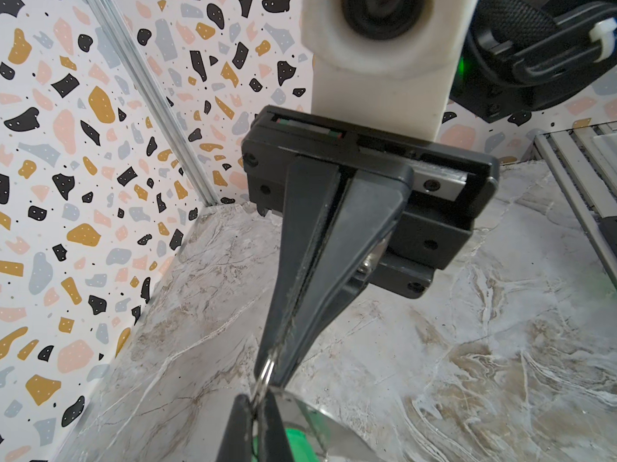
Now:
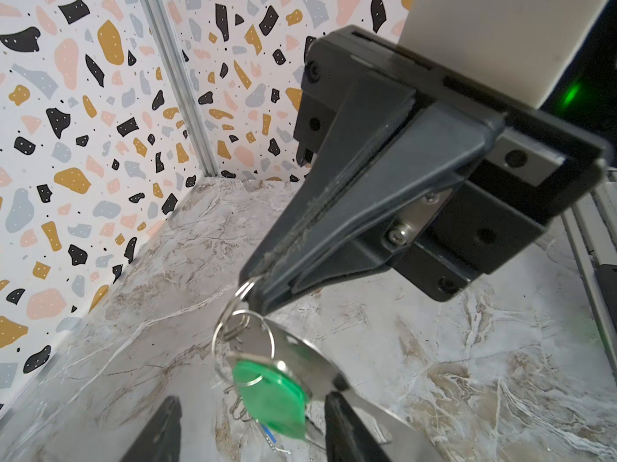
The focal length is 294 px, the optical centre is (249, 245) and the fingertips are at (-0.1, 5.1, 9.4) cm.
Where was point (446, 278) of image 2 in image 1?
[412, 282]
